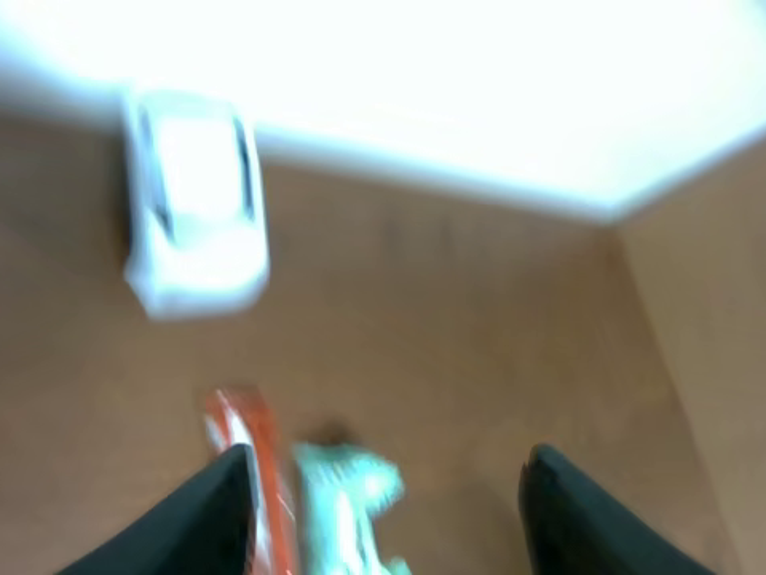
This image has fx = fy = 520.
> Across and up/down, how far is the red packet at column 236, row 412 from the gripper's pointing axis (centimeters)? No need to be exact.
left 11 cm, down 17 cm
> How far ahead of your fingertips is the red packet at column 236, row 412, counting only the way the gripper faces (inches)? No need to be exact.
9 in
